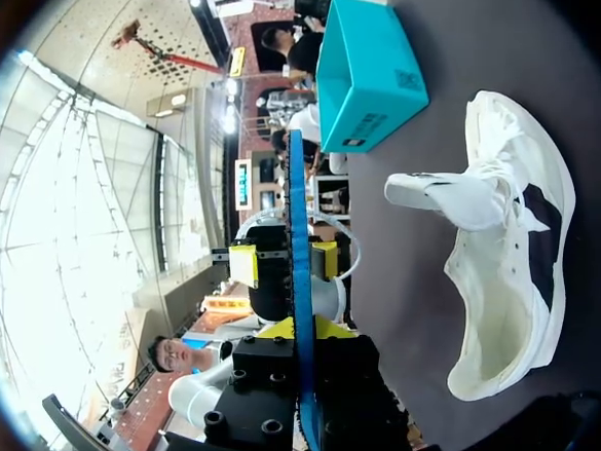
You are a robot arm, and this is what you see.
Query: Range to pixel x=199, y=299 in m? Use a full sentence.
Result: The camera sees pixel x=199, y=299 at a depth of 6.08 m.
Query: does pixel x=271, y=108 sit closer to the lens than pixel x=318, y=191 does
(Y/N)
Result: N
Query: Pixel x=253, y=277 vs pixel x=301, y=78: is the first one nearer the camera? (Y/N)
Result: Y
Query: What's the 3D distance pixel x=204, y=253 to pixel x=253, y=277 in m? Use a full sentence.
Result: The segment joining pixel x=204, y=253 and pixel x=253, y=277 has a length of 7.59 m.
